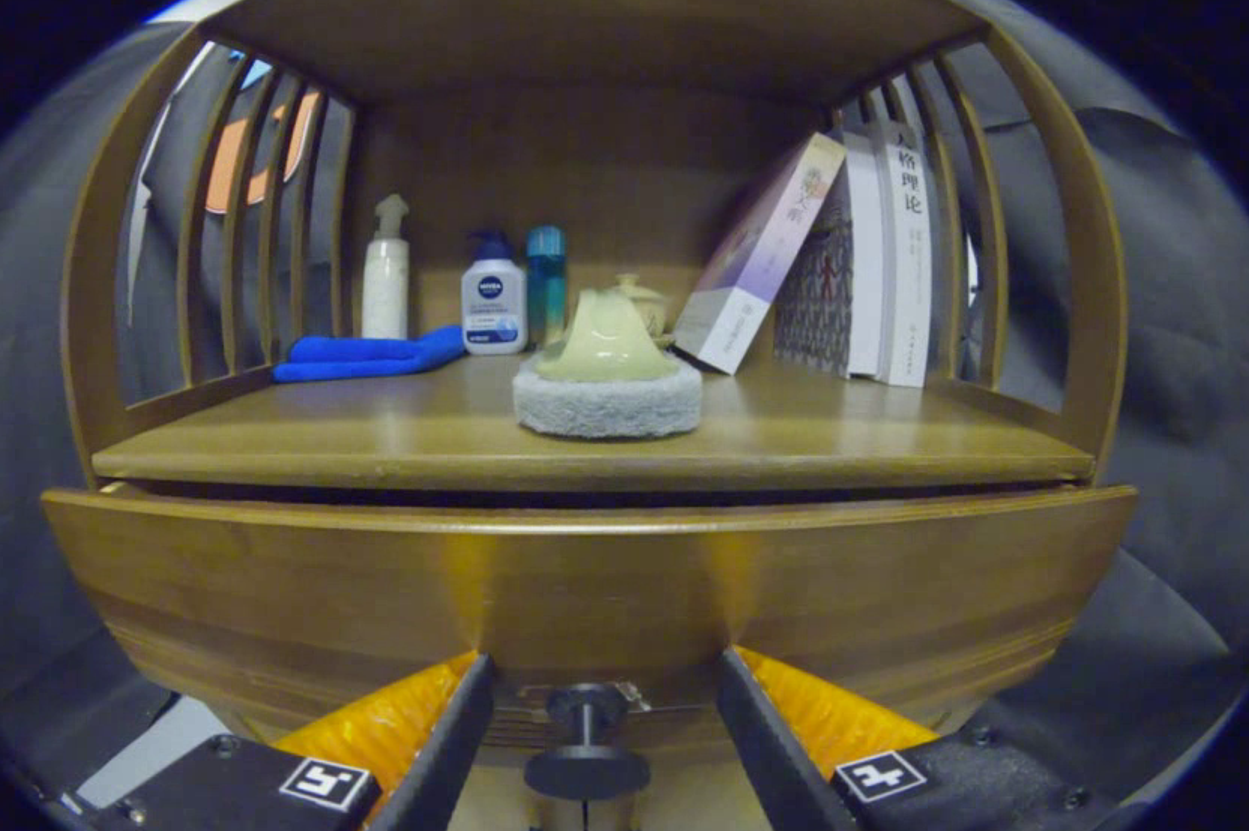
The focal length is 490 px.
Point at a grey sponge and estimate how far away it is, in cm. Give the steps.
Location: (574, 410)
Opposite edges: (513, 395), (699, 402)
Apparent size = √((699 − 513)² + (402 − 395)²) = 186 px
Real size ≈ 6.7 cm
Distance = focal length × real size ÷ apparent size = 490 × 6.7 ÷ 186 = 17.7 cm
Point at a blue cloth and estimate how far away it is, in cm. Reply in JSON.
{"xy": [328, 357], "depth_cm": 32.3}
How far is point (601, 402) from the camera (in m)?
0.161
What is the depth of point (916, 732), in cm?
7.9
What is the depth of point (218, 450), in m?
0.156
